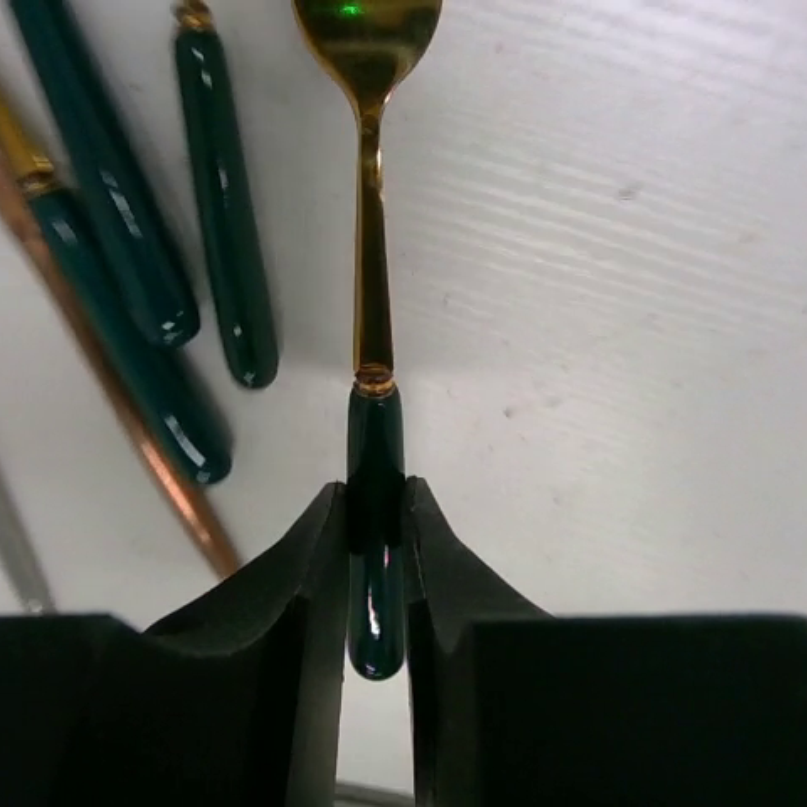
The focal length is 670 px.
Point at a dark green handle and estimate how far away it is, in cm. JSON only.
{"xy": [135, 239], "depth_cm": 15.4}
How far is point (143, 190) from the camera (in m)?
0.152
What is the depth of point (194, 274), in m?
0.165
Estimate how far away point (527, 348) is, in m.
0.177
